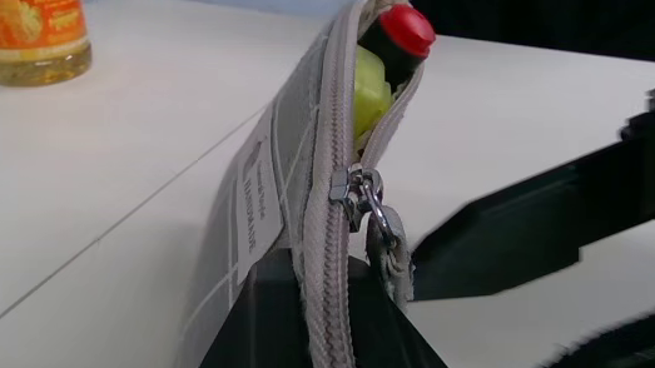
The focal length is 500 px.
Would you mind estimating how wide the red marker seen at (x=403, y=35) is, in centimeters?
Somewhere near 1.6cm.
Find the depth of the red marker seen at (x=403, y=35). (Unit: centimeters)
Its depth is about 12.9cm.
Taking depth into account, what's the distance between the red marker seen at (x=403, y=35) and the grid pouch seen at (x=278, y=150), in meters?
Somewhere around 0.046m.
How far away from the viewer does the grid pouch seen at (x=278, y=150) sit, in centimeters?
It's about 12.1cm away.
